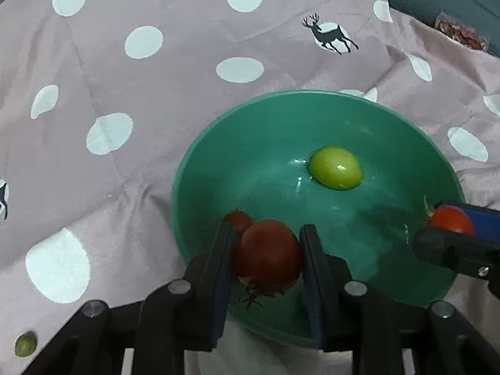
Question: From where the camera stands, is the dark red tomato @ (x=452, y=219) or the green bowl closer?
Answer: the dark red tomato

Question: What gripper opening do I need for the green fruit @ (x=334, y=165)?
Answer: about 52 mm

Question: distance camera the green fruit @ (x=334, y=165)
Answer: about 257 mm

